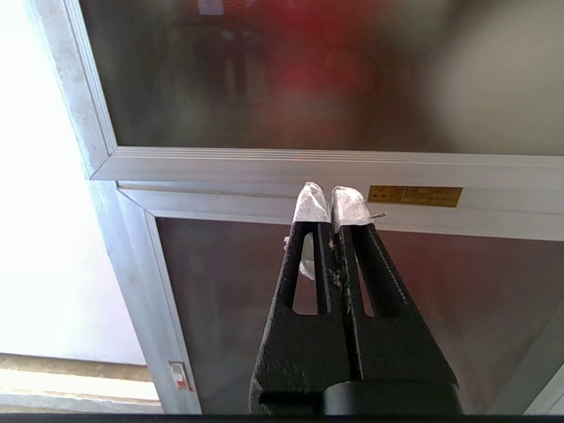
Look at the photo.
farther object (the spot at (255,149) | the spot at (540,337)) ... The spot at (540,337).
the spot at (437,121) depth ... 33 cm.
range the spot at (540,337) to the spot at (257,144) ... 44 cm.
the spot at (102,20) depth estimate ... 32 cm.
the spot at (127,69) camera distance ... 34 cm.
direct distance the spot at (437,121)–the spot at (285,155) ... 14 cm.
